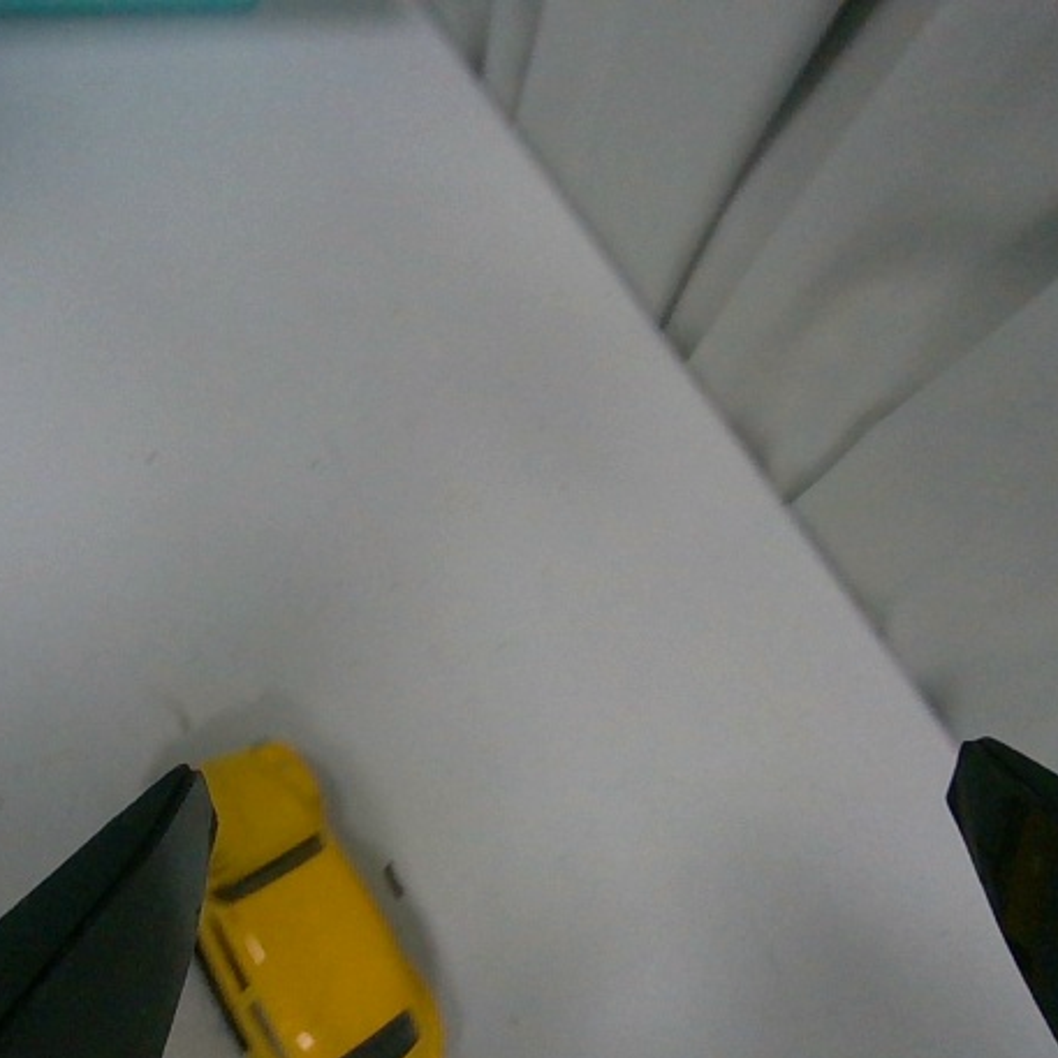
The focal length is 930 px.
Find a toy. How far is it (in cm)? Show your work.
Pixel: (306, 948)
Edge pixels: (216, 985), (377, 905)
Apparent size = √((377 − 216)² + (985 − 905)²) = 180 px
Physical size ≈ 4.4 cm
Distance = focal length × physical size / apparent size = 930 × 4.4 / 180 = 22.7 cm
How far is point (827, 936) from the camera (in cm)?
30.9
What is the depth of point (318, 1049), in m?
0.20
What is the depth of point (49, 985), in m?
0.07
